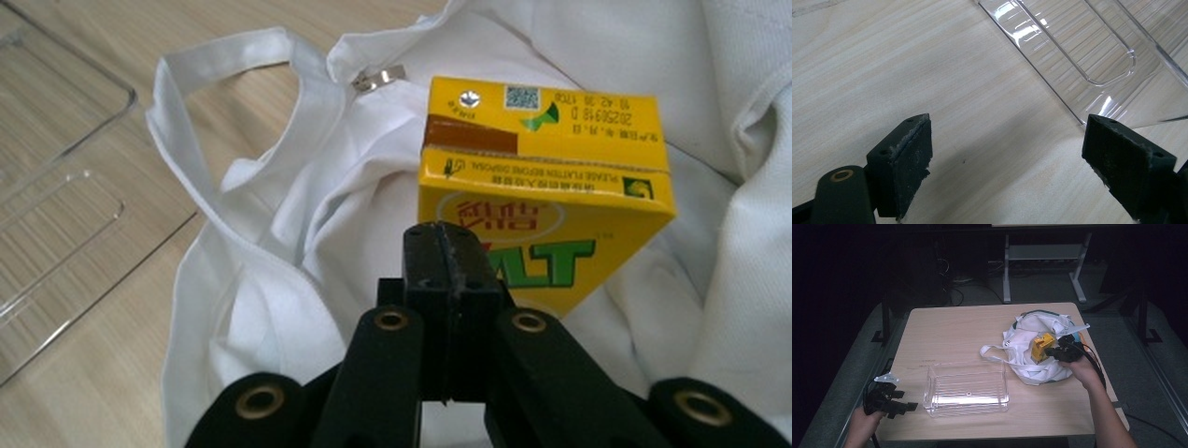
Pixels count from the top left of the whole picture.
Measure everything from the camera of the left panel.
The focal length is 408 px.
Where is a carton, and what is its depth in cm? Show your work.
Position in the image: (542, 187)
Endpoints: (421, 188), (674, 213)
Size in the image = sqrt((674 - 421)^2 + (213 - 188)^2) = 254 px
True size: about 6.1 cm
Distance = focal length * true size / size in the image = 408 * 6.1 / 254 = 9.8 cm
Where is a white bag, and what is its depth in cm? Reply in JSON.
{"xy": [309, 243], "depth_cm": 18.5}
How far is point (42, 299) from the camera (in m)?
0.211
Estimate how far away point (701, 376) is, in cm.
12.7
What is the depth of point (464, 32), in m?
0.240
